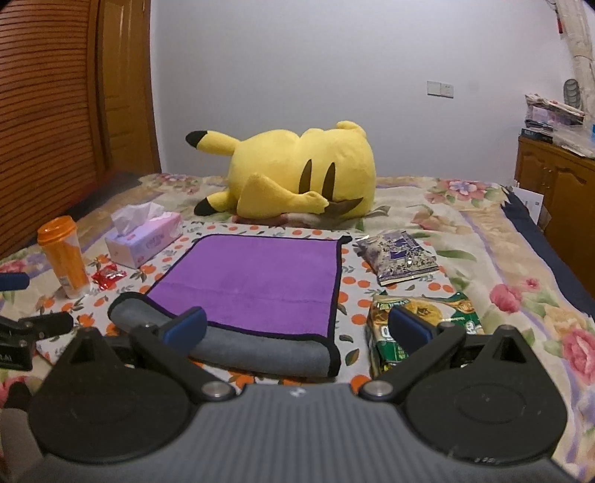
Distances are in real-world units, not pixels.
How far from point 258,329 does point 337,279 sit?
15.5 centimetres

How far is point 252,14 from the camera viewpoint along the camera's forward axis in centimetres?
130.6

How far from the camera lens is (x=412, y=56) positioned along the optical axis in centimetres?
126.1

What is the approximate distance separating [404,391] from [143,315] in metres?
0.353

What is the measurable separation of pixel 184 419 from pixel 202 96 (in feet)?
6.618

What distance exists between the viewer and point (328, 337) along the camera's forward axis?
1.040 ft

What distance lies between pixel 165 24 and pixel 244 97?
971 millimetres

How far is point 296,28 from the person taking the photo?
1.321 m

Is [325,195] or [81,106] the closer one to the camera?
[325,195]

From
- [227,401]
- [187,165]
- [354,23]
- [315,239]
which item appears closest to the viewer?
[227,401]

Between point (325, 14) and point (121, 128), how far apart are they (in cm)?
149.8

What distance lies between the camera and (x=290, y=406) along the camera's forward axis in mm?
50

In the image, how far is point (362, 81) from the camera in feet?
4.634

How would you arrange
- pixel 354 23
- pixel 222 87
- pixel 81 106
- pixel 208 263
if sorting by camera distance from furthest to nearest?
pixel 222 87, pixel 354 23, pixel 81 106, pixel 208 263

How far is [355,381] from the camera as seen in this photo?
26.0cm

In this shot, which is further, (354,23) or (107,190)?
(354,23)

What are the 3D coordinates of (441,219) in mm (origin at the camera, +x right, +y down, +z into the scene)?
(386, -66, 673)

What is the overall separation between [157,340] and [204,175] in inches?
79.23

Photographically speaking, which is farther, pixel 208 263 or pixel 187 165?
pixel 187 165

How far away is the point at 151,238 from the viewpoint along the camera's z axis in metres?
0.495

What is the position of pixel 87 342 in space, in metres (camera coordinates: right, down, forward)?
(-0.069, 0.032, 0.066)

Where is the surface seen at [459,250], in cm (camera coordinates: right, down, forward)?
(34.5, 1.5, 52.1)

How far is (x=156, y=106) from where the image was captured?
1.718m
